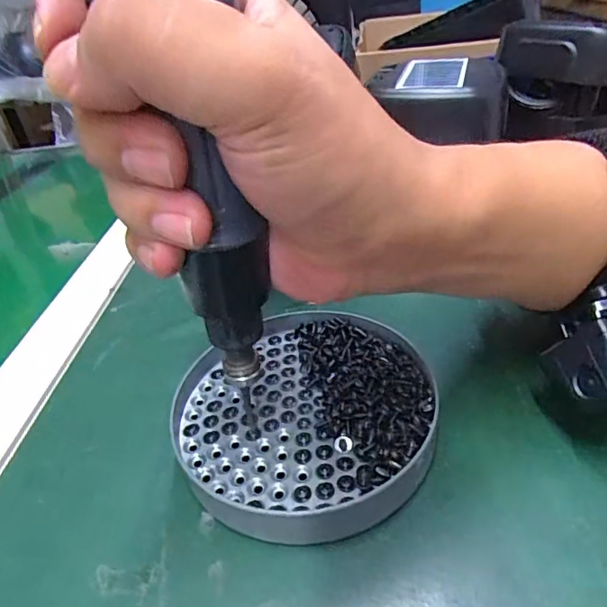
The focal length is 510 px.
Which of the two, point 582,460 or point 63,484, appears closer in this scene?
point 582,460

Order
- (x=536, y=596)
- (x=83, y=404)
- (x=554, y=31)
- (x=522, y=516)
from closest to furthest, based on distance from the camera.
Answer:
(x=536, y=596) → (x=522, y=516) → (x=83, y=404) → (x=554, y=31)

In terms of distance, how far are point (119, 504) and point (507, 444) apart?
0.17 meters

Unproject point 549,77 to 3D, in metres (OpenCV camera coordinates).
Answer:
(0.191, -0.175, 0.397)

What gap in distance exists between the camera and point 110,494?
0.724 feet

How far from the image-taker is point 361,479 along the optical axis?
19.6 cm

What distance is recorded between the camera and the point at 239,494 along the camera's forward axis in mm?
198

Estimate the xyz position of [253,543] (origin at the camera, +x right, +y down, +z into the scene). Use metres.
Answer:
(-0.019, 0.090, 0.192)

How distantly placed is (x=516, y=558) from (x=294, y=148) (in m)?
0.16

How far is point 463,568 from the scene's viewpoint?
6.99 inches

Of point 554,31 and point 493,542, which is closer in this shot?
point 493,542

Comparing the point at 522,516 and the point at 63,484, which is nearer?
the point at 522,516

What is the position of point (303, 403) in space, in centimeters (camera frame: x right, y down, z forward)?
(0.0, 4.5, 23.2)

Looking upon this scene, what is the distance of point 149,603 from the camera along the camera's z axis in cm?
18.0

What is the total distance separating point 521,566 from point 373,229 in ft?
0.42

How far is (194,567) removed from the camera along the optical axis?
0.618ft

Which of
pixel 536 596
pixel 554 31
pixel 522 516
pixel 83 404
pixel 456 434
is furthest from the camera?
pixel 554 31

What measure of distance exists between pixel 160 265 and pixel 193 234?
0.02 meters

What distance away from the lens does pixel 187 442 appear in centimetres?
22.1

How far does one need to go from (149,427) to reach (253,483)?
7.1cm

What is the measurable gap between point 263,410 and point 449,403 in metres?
0.09

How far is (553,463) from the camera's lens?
207 millimetres

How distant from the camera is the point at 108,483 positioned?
226 mm
